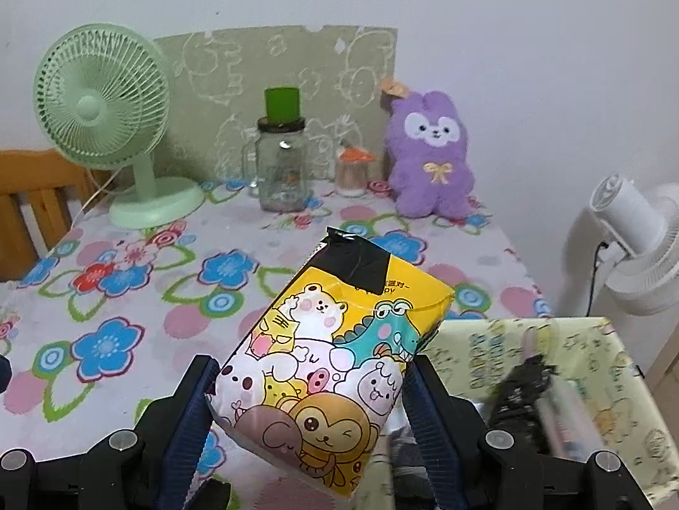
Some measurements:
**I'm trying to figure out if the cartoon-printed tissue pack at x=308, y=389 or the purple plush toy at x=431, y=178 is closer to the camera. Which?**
I'd say the cartoon-printed tissue pack.

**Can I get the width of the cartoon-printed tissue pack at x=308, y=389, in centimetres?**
I'd estimate 4 centimetres.

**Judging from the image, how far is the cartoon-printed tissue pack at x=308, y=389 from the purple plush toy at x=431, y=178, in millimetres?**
I'd say 506 millimetres.

